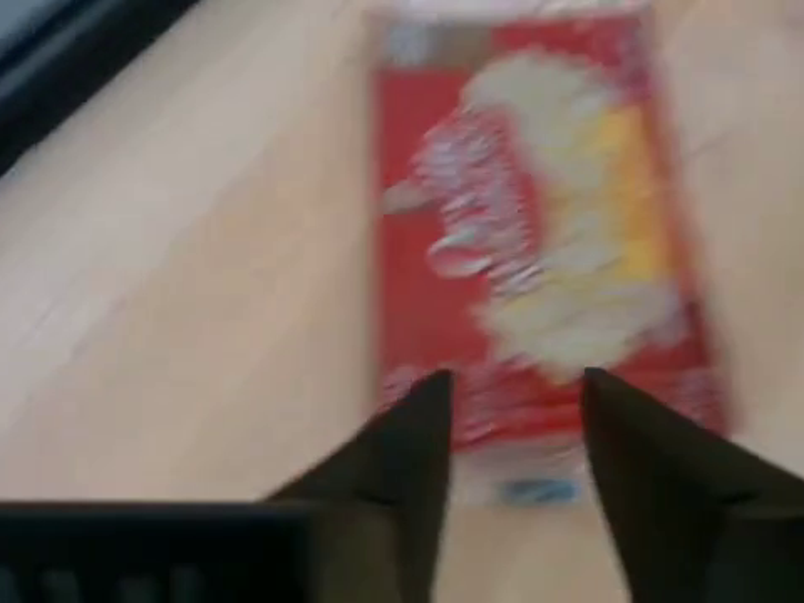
What's the distance between the gripper's fingertips and the popcorn bag @ x=540, y=237?
Approx. 8 centimeters

